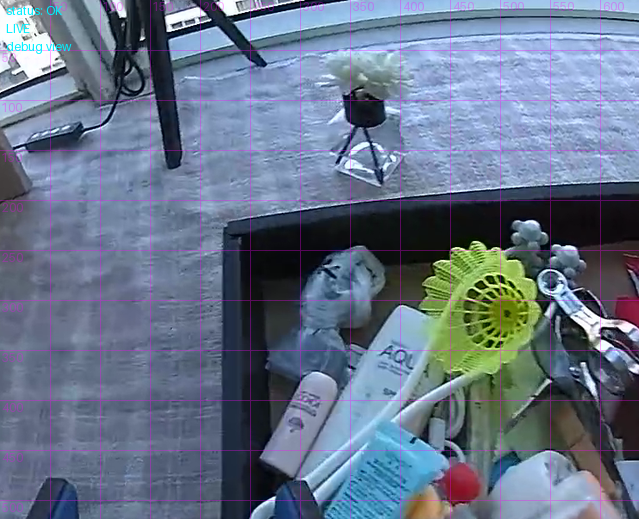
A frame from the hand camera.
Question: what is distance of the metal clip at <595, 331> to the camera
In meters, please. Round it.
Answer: about 0.24 m

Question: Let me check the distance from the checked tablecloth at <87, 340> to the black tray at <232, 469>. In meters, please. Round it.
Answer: about 0.16 m

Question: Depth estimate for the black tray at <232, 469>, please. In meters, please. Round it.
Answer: about 0.22 m

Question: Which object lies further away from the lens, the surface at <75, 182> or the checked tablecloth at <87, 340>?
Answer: the surface at <75, 182>

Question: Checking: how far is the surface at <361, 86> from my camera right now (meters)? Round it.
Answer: about 0.33 m

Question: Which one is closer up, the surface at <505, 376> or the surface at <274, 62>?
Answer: the surface at <505, 376>

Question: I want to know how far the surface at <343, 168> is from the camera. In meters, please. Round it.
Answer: about 0.38 m

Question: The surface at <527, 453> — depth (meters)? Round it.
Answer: about 0.24 m

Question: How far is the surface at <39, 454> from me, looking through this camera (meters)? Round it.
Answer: about 0.27 m

